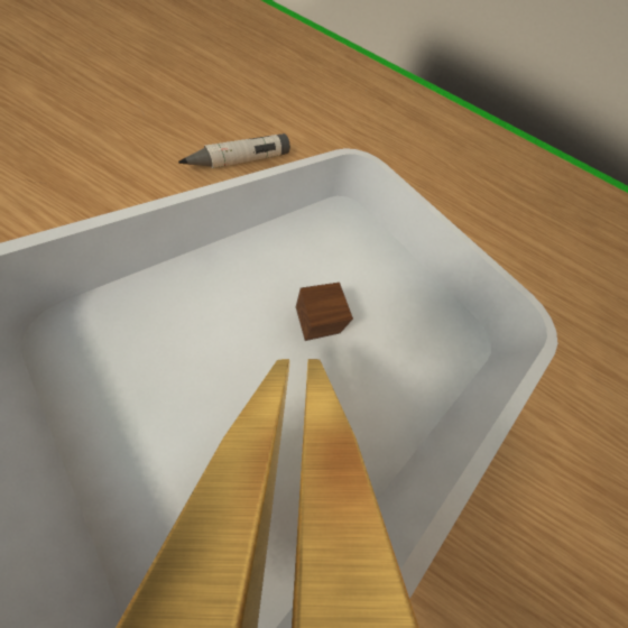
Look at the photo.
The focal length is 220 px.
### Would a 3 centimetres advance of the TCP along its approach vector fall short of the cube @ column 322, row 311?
Yes

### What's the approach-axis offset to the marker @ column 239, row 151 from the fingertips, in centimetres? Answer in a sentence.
Measured along the approach axis, the fingertips are short of the marker @ column 239, row 151 by 18.7 centimetres.

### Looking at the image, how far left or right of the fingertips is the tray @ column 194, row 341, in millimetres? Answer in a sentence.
The left/right displacement of the tray @ column 194, row 341 relative to the tool tip is 71 millimetres left.

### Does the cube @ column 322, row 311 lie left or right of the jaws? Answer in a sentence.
With the gripper as reference, the cube @ column 322, row 311 sits to the right.

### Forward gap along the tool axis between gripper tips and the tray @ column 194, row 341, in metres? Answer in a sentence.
Only counting the approach direction, the tray @ column 194, row 341 is forward of the fingertip plane by 0.034 metres.

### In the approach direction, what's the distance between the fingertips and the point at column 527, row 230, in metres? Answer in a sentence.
The gripper's remaining advance to be level with the point at column 527, row 230 is 0.216 metres.

